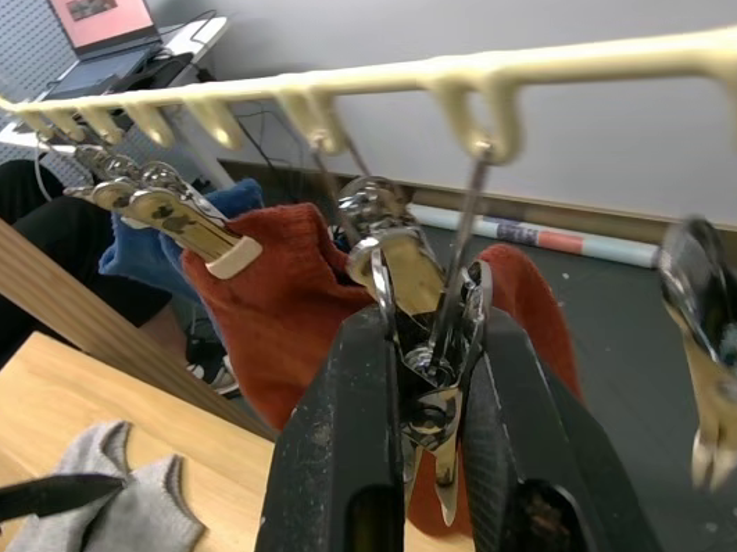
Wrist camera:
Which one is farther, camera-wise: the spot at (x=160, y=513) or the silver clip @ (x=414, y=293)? the spot at (x=160, y=513)
